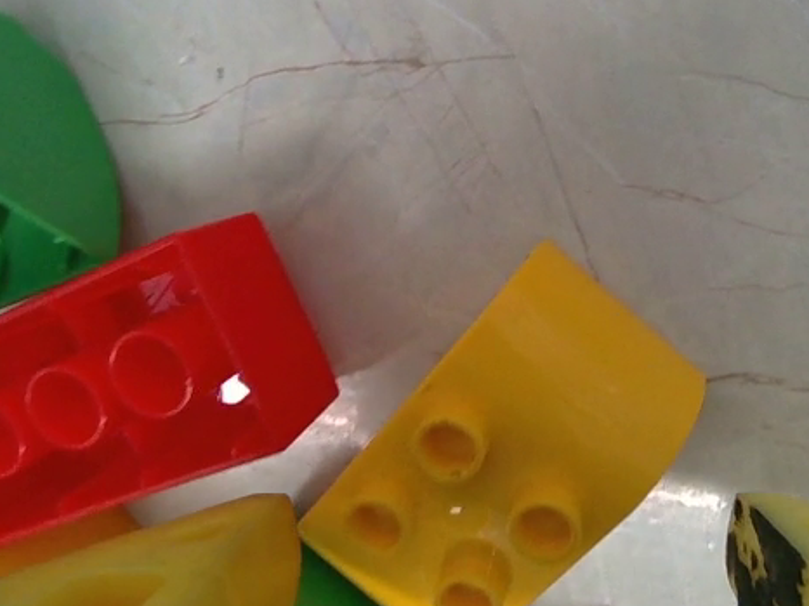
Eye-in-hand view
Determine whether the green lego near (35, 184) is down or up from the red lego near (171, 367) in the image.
Up.
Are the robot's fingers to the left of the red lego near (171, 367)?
No.
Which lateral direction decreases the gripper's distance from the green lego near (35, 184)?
Left.
